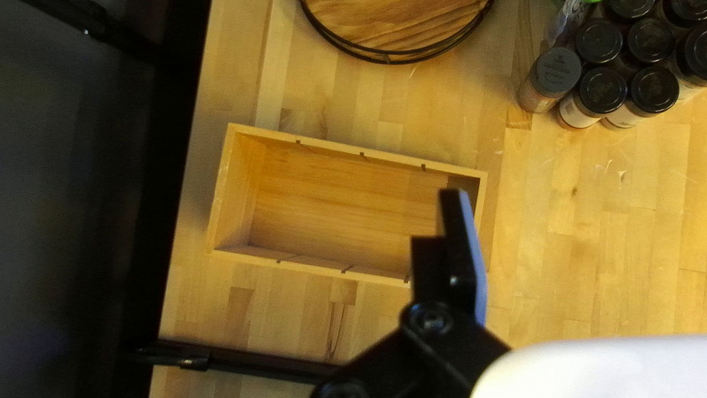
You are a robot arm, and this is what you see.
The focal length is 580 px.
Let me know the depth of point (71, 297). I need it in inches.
Point (71, 297) is at a depth of 29.1 in.

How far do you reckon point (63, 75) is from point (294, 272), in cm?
Measured in 3D, the distance from point (63, 75) to point (294, 272) is 35.4 cm.

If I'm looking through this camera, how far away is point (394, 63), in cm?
The distance between the lens and point (394, 63) is 63.2 cm.

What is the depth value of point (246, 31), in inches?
The distance from the camera to point (246, 31) is 26.5 in.

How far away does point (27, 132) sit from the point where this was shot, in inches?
The distance between the lens and point (27, 132) is 25.4 in.

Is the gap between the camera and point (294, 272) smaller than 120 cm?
Yes

